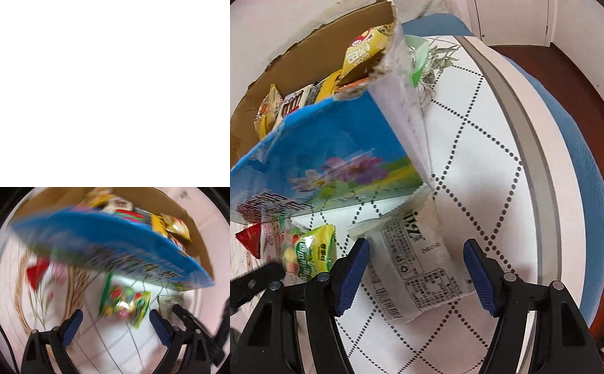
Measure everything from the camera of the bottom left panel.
What's the distance from my viewpoint to the white packet at 169,302, in cm? Number only.
15.5
Can you tell how far the green candy bag at 125,303 is from the camera, in cm? Number only.
13.8
How far away does the spot at pixel 106,285 sit from the point where this was shot, in cm? Number only.
14.5
Report the depth value at the spot at pixel 60,343. (in cm) Number only.
4.7
Determine the distance from the white packet at 169,302 to the green candy bag at 125,303. (in cm) Number only.
9.7
Need the farther of the spot at pixel 118,303 and the spot at pixel 150,223 from the camera.
spot at pixel 150,223
Give me the depth of the spot at pixel 157,339. (in cm) Number only.
15.9
Please determine how far apart the spot at pixel 106,285 and the spot at pixel 60,343 are. (in cm) Number only.
11.1
